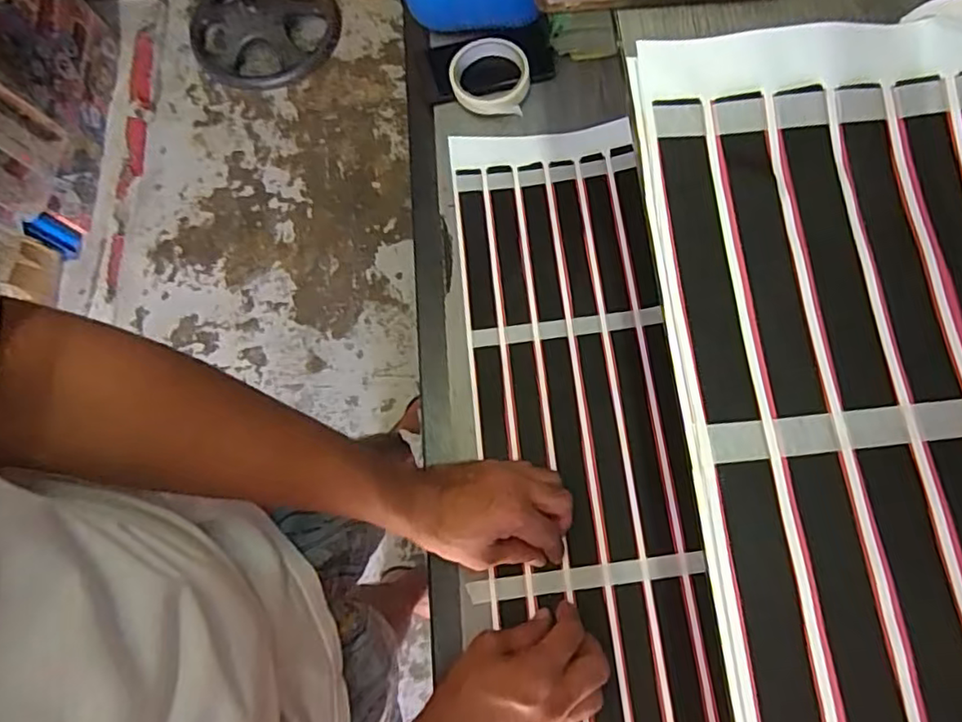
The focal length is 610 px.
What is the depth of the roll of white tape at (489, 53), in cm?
70.9
